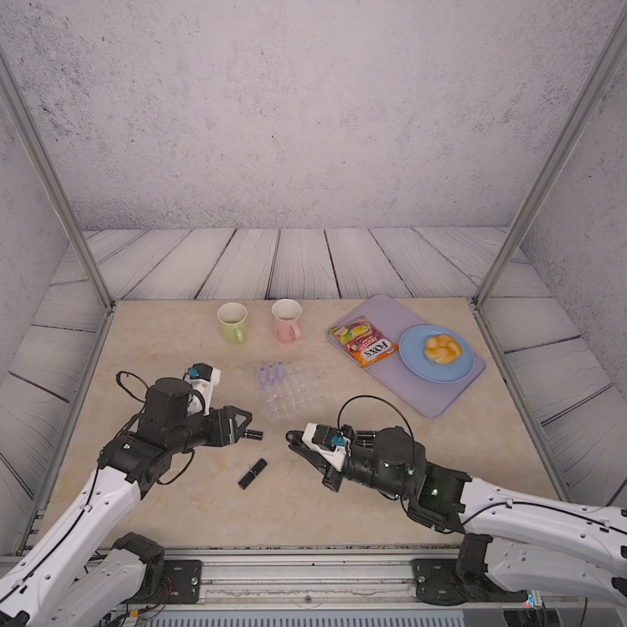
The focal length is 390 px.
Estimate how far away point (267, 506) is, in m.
0.843
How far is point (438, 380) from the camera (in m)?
1.016
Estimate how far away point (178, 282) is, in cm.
122.5
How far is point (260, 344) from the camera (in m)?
1.129
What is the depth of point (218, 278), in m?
1.205
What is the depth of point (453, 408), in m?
0.987
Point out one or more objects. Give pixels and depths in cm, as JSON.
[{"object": "black lipstick left diagonal", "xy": [244, 482], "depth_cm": 86.3}, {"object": "bread roll", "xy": [442, 350], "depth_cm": 105.8}, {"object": "pink mug", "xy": [286, 313], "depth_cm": 108.0}, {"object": "blue plate", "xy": [411, 349], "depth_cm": 108.8}, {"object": "green mug", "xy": [232, 316], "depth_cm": 108.3}, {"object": "lavender tray", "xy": [394, 319], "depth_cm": 118.7}]
